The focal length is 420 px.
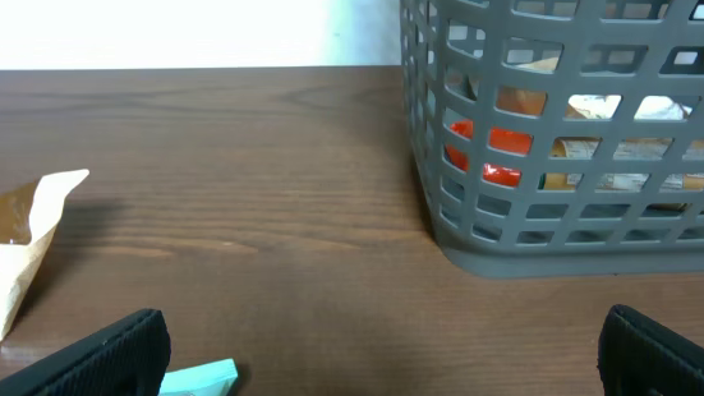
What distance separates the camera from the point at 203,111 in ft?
1.56

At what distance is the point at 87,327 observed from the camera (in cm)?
26.1

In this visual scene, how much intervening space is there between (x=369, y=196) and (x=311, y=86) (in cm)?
23.0

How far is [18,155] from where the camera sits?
16.03 inches

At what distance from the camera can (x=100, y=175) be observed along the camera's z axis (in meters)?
0.38

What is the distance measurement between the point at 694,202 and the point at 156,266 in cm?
33.6

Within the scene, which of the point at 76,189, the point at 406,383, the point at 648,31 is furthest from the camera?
the point at 76,189

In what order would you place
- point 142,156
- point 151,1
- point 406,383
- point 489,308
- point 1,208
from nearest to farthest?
point 406,383 < point 489,308 < point 1,208 < point 142,156 < point 151,1

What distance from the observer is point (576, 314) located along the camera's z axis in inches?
10.51

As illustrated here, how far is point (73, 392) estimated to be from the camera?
72mm

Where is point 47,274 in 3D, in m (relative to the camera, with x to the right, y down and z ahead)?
(-0.212, 0.053, 0.294)

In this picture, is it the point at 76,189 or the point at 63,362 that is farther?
the point at 76,189

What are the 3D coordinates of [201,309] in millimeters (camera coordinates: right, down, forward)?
(-97, 72, 271)

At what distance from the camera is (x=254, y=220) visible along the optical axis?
1.108 feet

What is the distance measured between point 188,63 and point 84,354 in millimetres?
571

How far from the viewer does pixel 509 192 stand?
0.21 metres

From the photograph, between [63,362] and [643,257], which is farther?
[643,257]

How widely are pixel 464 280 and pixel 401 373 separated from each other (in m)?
0.08

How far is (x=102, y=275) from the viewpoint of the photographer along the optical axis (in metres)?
0.29

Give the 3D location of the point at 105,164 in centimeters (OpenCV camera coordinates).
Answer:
(-23.4, -3.2, 39.7)

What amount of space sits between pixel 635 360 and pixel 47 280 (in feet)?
1.11

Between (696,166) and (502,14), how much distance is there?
5.12 inches
